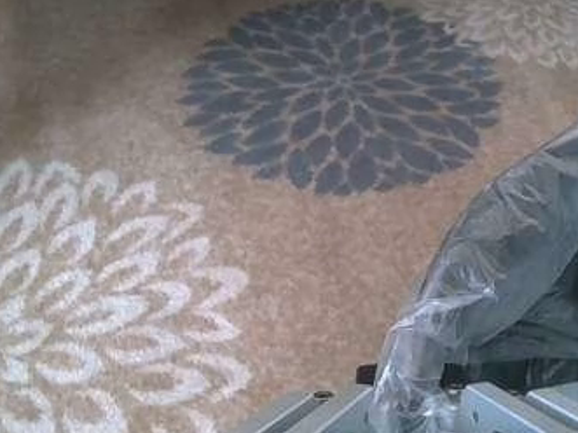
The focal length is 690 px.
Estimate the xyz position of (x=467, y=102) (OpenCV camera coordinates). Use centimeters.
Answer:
(20.7, -13.3, 78.3)

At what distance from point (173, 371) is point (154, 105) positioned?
0.344 meters

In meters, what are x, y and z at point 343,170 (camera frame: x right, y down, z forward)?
(0.057, -0.048, 0.717)

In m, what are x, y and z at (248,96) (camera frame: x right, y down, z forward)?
(-0.044, -0.137, 0.803)

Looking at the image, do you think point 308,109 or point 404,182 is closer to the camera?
point 404,182

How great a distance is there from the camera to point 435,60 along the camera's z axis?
84.1 cm

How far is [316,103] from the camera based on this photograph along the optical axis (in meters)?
0.792

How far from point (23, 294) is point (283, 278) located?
0.225m

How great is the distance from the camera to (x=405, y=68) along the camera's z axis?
2.728 ft

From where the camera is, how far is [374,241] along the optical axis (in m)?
0.650

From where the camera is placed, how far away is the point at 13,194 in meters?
0.712

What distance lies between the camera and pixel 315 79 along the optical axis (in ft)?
2.701

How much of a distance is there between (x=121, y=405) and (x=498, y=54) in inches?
23.77

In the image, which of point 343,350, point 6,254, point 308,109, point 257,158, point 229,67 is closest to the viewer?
point 343,350

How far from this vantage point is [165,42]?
882mm

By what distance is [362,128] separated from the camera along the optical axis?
29.96 inches

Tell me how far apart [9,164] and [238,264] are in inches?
10.90

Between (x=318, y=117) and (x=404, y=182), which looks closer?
(x=404, y=182)

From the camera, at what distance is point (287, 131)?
761 millimetres

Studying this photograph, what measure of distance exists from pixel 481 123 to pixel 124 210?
39.2cm

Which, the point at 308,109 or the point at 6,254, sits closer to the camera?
the point at 6,254

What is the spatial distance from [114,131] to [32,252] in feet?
0.566

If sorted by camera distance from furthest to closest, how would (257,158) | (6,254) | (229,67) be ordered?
(229,67) → (257,158) → (6,254)
